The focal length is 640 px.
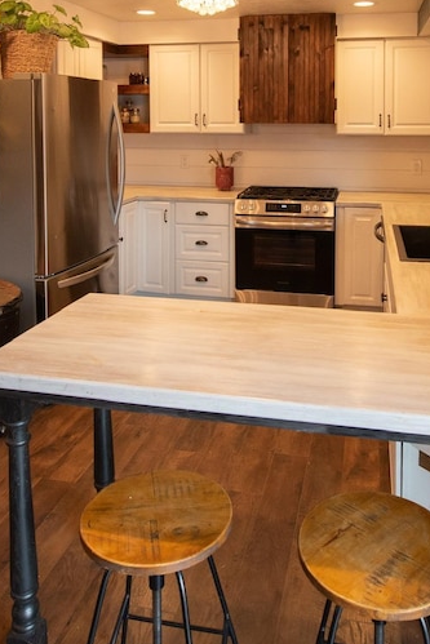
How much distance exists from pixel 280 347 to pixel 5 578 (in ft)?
4.29

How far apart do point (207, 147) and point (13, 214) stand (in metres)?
2.60

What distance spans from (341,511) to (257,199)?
3.34 meters

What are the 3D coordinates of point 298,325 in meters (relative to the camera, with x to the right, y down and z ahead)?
(0.22, 0.00, 1.74)

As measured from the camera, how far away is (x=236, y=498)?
268 cm

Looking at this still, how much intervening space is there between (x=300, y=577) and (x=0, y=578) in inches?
38.0

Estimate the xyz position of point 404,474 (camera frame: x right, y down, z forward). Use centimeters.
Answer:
(57, 44, 202)

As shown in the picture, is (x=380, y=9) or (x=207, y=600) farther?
(x=380, y=9)

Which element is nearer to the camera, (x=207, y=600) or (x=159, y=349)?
(x=159, y=349)

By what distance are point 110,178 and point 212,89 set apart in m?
1.62

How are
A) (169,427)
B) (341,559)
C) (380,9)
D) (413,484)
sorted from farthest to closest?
1. (380,9)
2. (169,427)
3. (413,484)
4. (341,559)

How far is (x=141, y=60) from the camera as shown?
16.9 ft

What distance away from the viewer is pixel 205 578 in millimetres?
2261

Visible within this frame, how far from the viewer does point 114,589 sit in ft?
7.19

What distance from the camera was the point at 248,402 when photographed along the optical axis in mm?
1289

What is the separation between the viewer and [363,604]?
49.8 inches

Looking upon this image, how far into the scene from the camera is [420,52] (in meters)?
4.28

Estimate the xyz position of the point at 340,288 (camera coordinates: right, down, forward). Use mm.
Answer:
(908, -258, 4654)

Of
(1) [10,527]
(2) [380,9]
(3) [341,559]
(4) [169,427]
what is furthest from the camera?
(2) [380,9]

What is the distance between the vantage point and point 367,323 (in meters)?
1.75

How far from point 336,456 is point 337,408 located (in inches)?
73.0

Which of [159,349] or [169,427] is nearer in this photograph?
[159,349]

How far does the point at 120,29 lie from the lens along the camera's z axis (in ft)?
15.6
